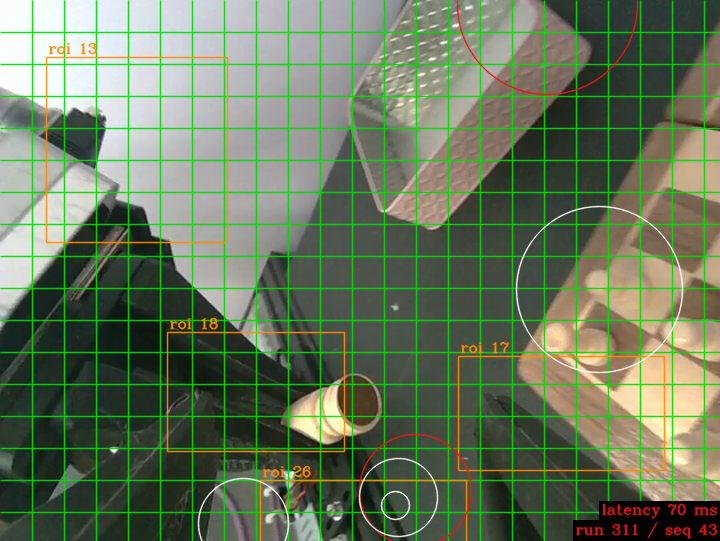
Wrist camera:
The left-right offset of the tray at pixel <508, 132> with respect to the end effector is eleven centimetres right.
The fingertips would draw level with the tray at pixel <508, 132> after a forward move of twenty-six centimetres.
